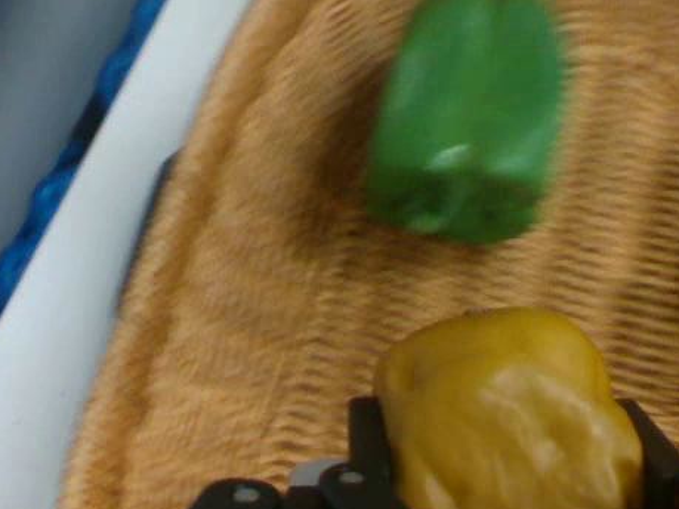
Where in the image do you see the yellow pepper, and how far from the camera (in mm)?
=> 514,438, 151 mm
